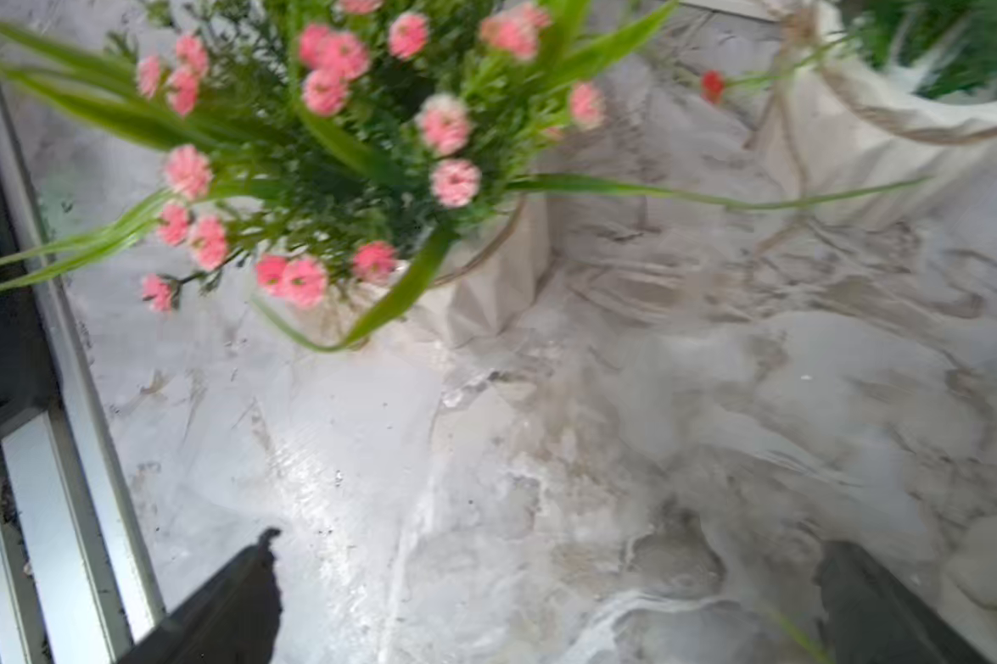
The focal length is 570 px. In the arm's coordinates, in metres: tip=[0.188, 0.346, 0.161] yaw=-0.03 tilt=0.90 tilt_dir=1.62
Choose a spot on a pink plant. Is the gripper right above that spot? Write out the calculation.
Pink plant: at (453, 173)
Going straight down, the gripper lands at: (587, 552)
Error right in the image ≈ -0.025 m
Error up in the image ≈ 0.077 m
Image right, in the arm's axes = (cos(yaw), sin(yaw)) = (cos(-0.03), sin(-0.03)) = (1.000, -0.030)
Image up, in the arm's axes = (-sin(yaw), cos(yaw)) = (0.030, 1.000)
Move = error right · image right + error up · image up = -0.025 · (1.000, -0.030) + 0.077 · (0.030, 1.000) = (-0.023, 0.078) m
New position = tip + move = (0.188, 0.346) + (-0.023, 0.078) = (0.165, 0.424) m
Length of the move = √((-0.023)² + 0.078²) = 0.081 m
Lined up (within 0.02 m)? 0.081 ≥ 0.02, so no
